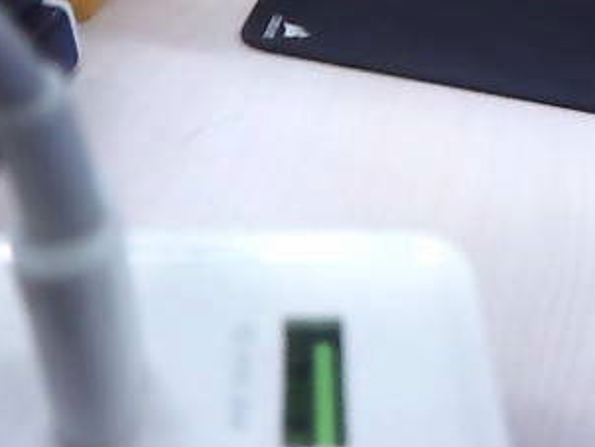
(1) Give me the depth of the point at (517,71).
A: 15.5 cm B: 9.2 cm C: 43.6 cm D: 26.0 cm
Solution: C
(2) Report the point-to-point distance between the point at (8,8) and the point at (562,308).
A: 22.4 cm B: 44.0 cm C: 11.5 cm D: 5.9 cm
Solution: A
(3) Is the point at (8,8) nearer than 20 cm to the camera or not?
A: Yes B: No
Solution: B
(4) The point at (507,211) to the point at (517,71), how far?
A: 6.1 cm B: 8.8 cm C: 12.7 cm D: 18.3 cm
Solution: C
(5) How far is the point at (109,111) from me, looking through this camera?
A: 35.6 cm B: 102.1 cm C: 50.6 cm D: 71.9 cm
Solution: A
